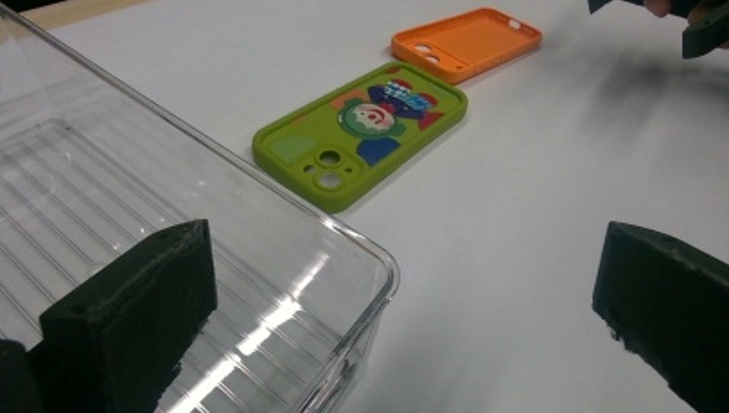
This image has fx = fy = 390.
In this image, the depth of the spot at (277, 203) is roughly 143 millimetres.
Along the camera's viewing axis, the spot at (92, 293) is 60 millimetres out.
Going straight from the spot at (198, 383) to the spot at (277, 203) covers 81 millimetres.
